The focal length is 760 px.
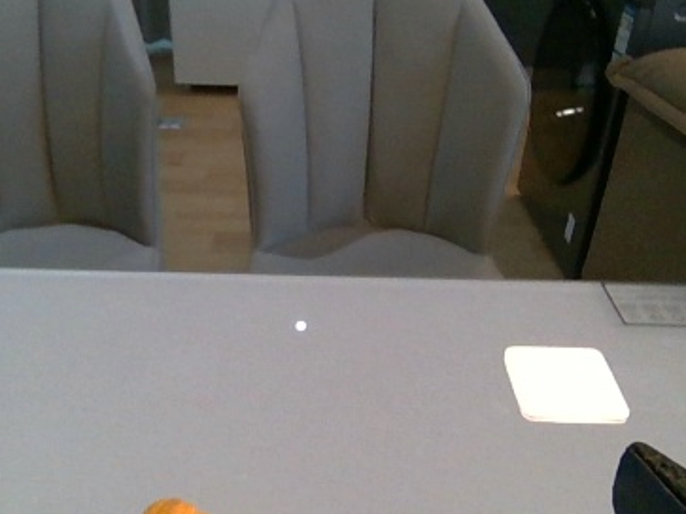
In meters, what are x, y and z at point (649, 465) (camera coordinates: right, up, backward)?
(0.038, -0.026, -0.099)

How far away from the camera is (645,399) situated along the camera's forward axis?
67.8 cm

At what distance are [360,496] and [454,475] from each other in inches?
3.06

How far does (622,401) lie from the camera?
674mm

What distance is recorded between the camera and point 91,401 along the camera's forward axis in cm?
62.0

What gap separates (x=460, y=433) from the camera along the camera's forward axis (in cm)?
62.1

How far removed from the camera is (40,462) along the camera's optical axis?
55.0cm

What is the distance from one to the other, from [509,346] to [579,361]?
62mm

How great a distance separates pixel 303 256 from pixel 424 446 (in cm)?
75.5

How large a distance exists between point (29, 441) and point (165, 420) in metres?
0.111

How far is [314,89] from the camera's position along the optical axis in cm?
123.0

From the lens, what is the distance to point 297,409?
24.94 inches

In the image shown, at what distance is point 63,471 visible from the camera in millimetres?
543

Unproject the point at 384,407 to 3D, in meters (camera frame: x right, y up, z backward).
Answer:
(0.034, -0.128, -0.644)

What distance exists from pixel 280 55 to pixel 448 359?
65.8cm

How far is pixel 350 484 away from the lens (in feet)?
1.833

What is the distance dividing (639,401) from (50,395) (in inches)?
20.02

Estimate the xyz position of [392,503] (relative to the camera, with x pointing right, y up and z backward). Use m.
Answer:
(0.035, -0.179, -0.545)
